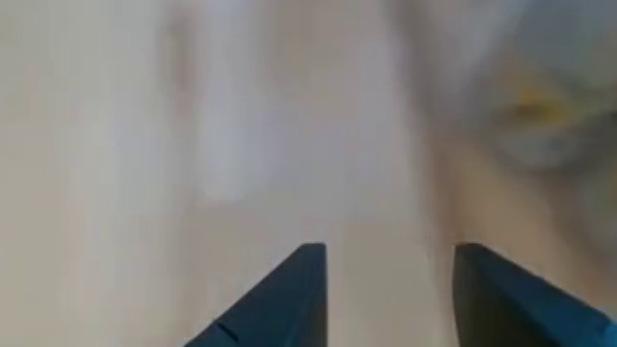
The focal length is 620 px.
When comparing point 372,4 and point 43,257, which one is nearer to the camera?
point 43,257

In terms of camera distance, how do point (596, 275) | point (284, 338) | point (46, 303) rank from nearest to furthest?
point (284, 338)
point (46, 303)
point (596, 275)

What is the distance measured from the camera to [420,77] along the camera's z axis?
0.898 feet

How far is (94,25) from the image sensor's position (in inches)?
10.47

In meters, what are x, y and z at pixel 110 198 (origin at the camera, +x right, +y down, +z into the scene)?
(-0.073, 0.009, 0.235)

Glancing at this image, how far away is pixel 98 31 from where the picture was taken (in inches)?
10.42

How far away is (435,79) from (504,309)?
0.206 metres

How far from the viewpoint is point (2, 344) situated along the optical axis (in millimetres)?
209

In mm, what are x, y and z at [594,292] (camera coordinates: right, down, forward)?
(113, 47, 240)

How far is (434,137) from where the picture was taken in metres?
0.262

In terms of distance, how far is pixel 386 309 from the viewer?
0.749ft

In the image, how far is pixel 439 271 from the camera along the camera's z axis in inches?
9.32

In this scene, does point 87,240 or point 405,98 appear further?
point 405,98

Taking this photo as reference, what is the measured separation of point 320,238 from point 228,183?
0.136 feet

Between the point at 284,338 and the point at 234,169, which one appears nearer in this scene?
the point at 284,338

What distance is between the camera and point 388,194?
24.8 cm

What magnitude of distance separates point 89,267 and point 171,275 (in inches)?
1.13

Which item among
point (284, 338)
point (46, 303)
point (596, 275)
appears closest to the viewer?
point (284, 338)

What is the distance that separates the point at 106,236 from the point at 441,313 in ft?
0.412

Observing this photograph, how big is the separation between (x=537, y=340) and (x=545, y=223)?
194 mm

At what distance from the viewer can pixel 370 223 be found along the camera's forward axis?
0.794 feet

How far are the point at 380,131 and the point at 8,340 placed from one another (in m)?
0.156

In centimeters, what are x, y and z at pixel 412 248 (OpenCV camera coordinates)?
(4.1, 2.9, 23.9)
